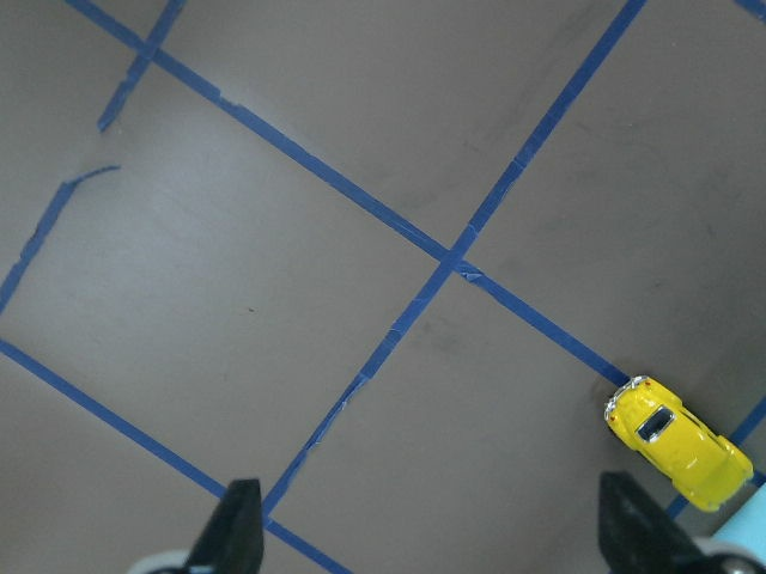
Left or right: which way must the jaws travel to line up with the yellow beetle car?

Right

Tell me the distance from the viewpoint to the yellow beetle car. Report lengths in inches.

Around 14.2 inches

